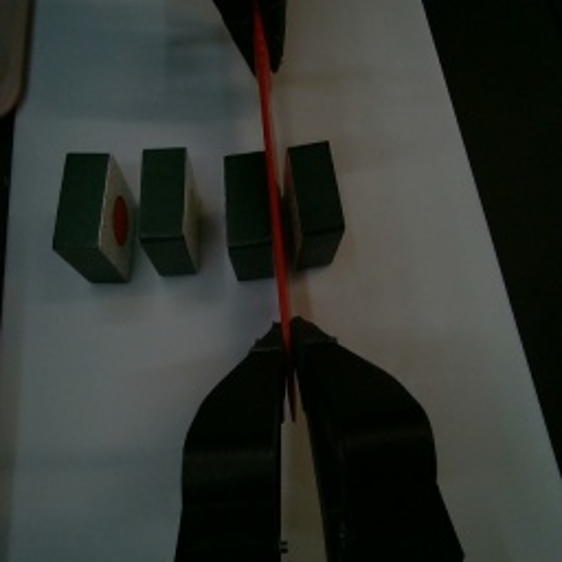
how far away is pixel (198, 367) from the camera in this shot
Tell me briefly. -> Somewhere near 17.6 centimetres.
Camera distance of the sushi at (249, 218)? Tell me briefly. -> Roughly 15.3 centimetres from the viewpoint.
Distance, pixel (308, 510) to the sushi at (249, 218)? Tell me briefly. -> Straight line: 10.7 centimetres.
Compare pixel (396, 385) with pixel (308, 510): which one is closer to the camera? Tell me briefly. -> Pixel (396, 385) is the nearer one.
